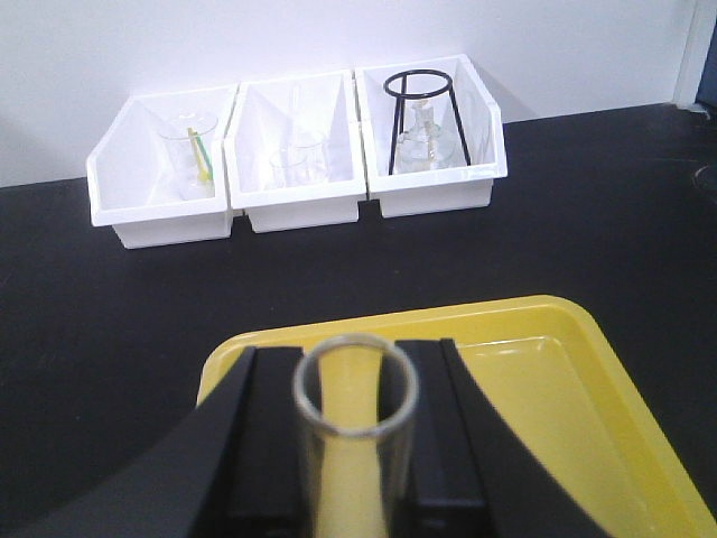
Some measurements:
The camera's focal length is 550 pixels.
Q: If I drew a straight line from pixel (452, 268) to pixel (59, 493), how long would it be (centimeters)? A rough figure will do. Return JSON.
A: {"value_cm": 40}
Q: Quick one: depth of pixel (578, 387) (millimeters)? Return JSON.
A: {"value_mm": 446}
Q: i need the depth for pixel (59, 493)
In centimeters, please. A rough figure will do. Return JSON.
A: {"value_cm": 43}
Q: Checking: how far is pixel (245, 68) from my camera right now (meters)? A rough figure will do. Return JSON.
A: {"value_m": 0.75}
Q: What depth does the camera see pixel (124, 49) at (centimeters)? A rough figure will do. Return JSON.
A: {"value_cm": 73}
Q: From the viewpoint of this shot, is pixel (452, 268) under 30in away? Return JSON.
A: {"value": true}
